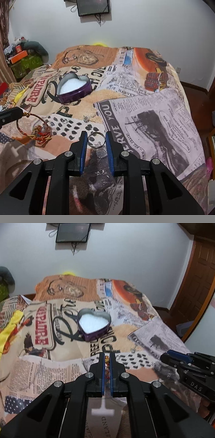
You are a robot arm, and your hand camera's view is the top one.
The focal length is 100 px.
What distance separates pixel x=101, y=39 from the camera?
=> 1146 mm
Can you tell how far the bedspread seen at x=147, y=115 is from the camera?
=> 227 mm
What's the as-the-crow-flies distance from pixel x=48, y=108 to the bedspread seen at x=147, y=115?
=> 262 mm
